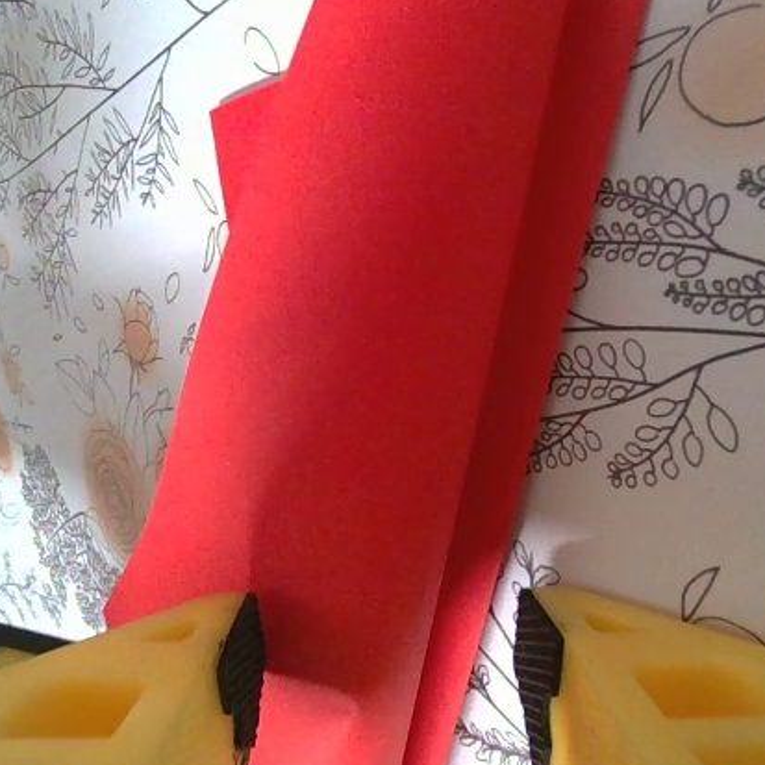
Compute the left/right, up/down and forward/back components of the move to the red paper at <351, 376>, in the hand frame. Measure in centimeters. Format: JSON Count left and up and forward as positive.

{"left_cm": 0.5, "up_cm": 2.9, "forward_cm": 1.2}

